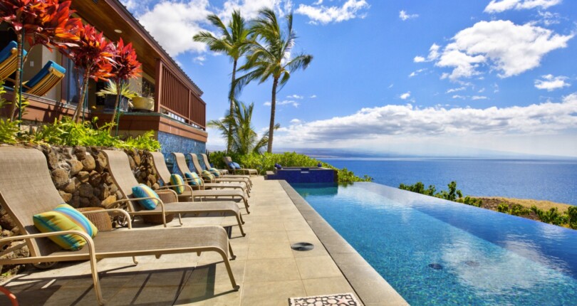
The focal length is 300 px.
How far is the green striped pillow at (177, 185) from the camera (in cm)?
512.9
